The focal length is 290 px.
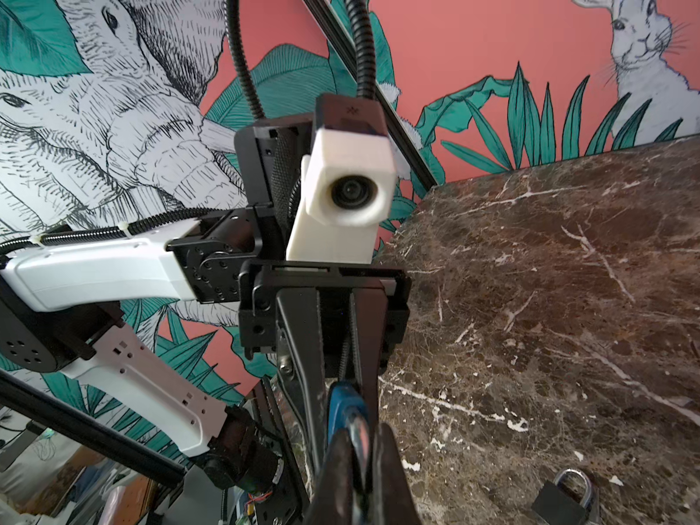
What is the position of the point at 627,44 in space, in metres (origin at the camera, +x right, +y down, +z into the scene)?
(0.402, -0.296, 0.425)

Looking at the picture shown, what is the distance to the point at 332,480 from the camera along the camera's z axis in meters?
0.07

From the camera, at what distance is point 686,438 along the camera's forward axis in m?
0.22

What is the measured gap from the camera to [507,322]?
399mm

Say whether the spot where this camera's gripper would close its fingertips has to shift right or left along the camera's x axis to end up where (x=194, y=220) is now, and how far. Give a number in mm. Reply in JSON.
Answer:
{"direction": "left", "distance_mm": 138}

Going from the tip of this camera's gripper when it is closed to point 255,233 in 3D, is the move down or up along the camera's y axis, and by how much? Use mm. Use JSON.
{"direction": "up", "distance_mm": 74}

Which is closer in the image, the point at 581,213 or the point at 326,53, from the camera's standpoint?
the point at 581,213

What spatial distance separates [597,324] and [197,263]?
412mm

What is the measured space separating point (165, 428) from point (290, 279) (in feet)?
1.22

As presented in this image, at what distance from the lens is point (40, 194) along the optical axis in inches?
22.86

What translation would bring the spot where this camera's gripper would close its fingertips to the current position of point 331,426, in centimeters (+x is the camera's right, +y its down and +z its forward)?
(-0.8, 0.3, 1.4)

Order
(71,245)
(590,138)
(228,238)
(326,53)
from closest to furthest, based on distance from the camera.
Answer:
1. (228,238)
2. (71,245)
3. (590,138)
4. (326,53)

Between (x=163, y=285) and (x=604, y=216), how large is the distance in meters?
0.55

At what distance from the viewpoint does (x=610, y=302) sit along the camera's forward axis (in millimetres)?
327

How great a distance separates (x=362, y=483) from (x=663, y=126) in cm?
66.3

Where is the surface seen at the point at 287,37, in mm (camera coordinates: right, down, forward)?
(-152, -516, 744)

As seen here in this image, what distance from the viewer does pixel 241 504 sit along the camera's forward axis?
1.612ft

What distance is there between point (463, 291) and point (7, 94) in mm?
868

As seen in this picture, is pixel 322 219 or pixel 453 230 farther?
pixel 453 230

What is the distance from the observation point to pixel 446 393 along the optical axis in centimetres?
38.7

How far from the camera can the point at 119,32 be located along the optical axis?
607 mm

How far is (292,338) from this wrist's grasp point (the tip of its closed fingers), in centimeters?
5.6

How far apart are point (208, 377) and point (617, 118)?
0.97m

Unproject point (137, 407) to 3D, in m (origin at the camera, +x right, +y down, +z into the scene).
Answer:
(-0.267, 0.171, 0.372)

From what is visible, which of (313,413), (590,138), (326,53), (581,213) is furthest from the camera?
(326,53)

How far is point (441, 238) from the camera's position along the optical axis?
667 mm

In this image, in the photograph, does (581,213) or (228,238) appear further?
(581,213)
